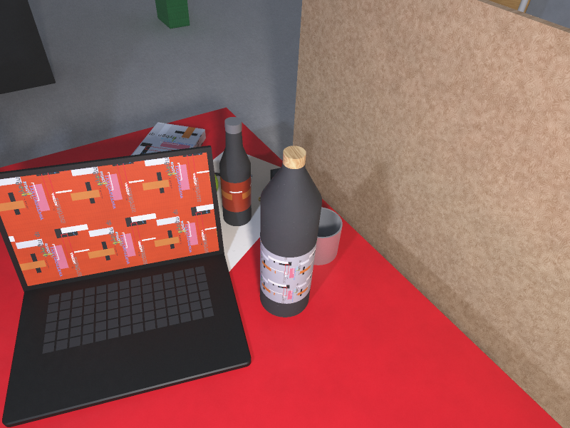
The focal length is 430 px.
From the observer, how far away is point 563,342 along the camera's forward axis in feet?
2.832

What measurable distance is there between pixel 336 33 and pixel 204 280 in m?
0.742

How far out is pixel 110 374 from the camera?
63.4 centimetres

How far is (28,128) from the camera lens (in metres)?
2.294

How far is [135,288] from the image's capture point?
29.43 inches

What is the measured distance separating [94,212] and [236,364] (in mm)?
342

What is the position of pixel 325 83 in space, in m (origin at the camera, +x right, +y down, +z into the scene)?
(0.118, -0.377, 1.229)

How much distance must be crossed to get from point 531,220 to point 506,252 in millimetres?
102

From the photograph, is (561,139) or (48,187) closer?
(48,187)

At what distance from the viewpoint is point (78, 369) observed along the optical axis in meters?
0.637

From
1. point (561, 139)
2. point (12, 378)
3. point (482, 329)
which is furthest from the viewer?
point (482, 329)

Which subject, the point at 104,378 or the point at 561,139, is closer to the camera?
the point at 104,378

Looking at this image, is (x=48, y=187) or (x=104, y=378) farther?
(x=48, y=187)

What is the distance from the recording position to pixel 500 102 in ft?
2.623

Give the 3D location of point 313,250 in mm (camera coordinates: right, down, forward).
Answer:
(44, 55, 650)

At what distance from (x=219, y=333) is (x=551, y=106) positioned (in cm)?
67.4

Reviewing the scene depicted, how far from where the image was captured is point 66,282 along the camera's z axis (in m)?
0.750

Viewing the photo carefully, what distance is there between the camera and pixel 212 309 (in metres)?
0.723

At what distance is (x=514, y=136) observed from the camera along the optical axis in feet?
2.622

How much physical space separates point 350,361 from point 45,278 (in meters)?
0.534

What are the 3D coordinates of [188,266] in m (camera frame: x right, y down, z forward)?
(-0.179, 0.097, 0.790)

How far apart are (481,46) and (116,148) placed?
85.0 centimetres

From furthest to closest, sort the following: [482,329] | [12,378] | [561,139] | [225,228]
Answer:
[482,329] → [225,228] → [561,139] → [12,378]
